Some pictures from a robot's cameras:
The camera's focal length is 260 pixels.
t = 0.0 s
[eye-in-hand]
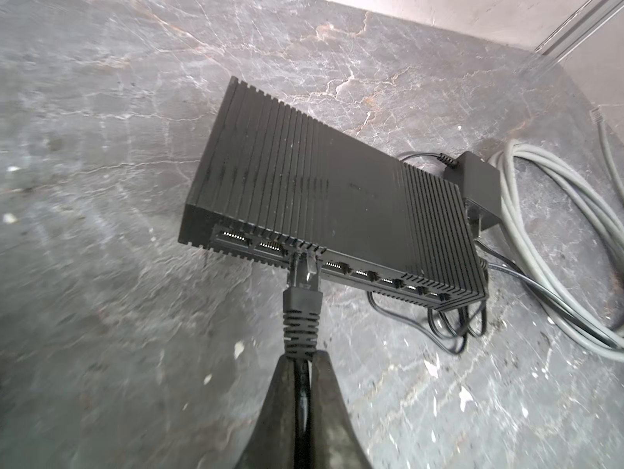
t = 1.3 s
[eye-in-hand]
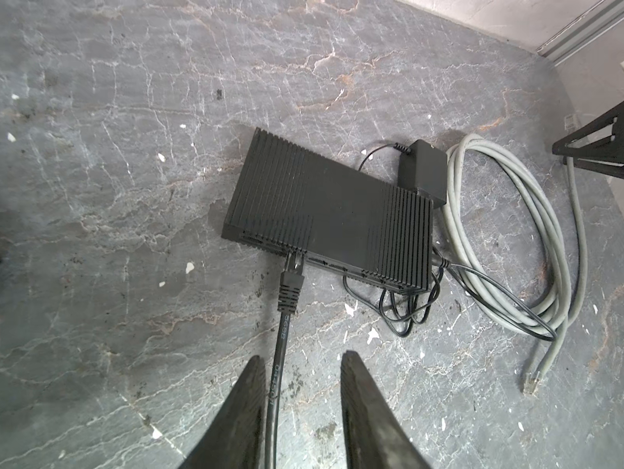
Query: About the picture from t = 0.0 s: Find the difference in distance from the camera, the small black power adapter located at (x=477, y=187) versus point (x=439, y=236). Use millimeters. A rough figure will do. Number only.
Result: 64
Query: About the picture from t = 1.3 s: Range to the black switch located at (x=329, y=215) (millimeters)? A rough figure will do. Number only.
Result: 172
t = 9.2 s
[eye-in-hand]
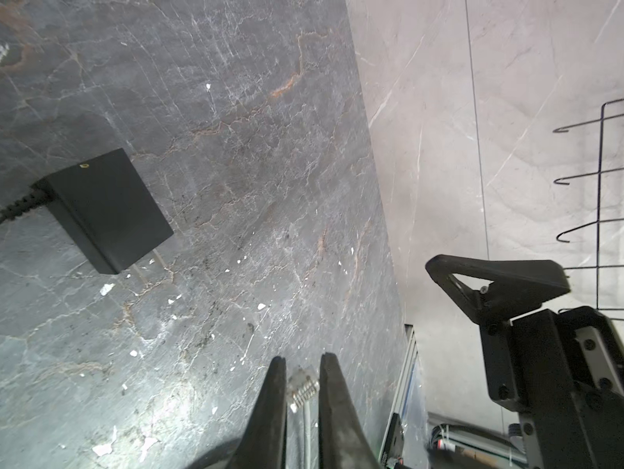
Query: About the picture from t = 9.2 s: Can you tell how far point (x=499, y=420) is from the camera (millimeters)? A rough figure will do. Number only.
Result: 680
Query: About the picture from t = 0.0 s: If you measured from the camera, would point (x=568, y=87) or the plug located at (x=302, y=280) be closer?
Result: plug located at (x=302, y=280)
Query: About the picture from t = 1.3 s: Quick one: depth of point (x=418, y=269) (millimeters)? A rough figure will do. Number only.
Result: 189
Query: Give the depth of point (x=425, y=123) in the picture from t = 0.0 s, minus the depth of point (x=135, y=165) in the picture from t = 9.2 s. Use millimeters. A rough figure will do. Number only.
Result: 98
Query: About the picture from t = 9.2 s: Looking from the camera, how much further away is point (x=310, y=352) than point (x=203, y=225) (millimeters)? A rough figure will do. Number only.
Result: 108
